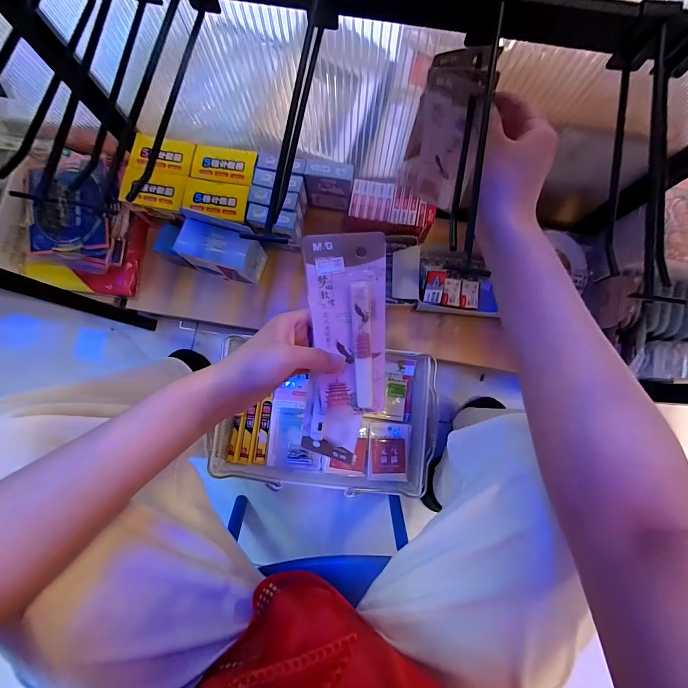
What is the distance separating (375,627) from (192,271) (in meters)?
0.61

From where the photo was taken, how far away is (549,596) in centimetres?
24.6

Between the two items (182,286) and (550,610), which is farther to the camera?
(182,286)

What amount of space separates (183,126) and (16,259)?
15.89 inches

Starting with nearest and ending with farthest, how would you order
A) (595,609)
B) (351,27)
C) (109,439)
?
(595,609) → (109,439) → (351,27)

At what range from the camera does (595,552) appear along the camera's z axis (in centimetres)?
19.1

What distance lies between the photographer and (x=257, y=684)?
0.25 metres

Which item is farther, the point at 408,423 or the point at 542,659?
the point at 408,423

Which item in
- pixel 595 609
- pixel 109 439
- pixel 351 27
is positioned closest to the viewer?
pixel 595 609

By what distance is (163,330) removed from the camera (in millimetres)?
753

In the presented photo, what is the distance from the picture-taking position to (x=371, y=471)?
56.8cm

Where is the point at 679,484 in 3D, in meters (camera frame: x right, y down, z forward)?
(0.191, 0.081, 0.188)

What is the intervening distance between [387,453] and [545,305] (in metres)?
0.40

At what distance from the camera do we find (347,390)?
0.31 m

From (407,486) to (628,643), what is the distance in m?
0.42

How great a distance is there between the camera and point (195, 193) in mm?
557

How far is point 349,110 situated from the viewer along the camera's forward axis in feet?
1.99

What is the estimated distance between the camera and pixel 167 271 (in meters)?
0.63

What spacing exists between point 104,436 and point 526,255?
33.0 centimetres

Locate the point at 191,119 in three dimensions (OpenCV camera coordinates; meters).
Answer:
(-0.263, -0.387, 0.566)

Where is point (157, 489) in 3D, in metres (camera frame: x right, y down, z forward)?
(-0.194, 0.152, 0.343)

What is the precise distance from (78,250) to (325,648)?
70.9 centimetres

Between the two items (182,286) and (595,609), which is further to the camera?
(182,286)
